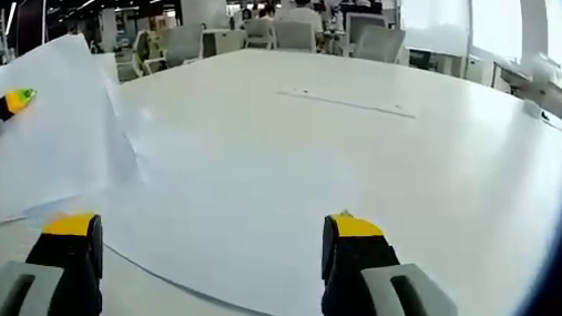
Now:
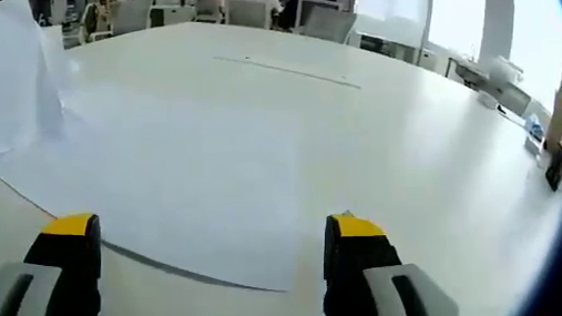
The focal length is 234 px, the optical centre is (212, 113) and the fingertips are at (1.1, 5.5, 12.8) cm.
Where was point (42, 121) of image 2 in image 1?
[114, 167]
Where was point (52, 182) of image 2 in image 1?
[127, 229]
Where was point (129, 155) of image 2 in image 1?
[200, 202]
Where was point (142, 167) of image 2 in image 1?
[213, 214]
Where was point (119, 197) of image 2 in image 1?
[190, 243]
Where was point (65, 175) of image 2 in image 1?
[140, 223]
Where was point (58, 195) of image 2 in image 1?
[133, 242]
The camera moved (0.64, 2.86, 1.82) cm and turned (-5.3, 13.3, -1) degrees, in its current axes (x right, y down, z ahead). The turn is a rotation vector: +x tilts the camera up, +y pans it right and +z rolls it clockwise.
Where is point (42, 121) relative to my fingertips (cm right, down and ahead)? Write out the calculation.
In image 1: (114, 167)
Lens distortion: too large to triangulate
Depth ≈ 20.6 cm
Right of the camera ≈ -18.5 cm
Down from the camera ≈ 0.9 cm
From the fingertips = (right, down, depth) - fingertips = (-18.5, 0.9, 20.6) - (1.1, 5.5, 12.8) = (-19.6, -4.6, 7.8) cm
If I closed now, would that point be between the fingertips? no
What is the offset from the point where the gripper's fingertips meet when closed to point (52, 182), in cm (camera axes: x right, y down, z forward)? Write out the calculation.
In image 1: (127, 229)
Lens distortion: too large to triangulate
Depth ≈ 14.6 cm
Right of the camera ≈ -12.5 cm
Down from the camera ≈ 5.4 cm
From the fingertips = (right, down, depth) - fingertips = (-12.5, 5.4, 14.6) - (1.1, 5.5, 12.8) = (-13.6, -0.1, 1.8) cm
If I closed now, would that point be between the fingertips? no
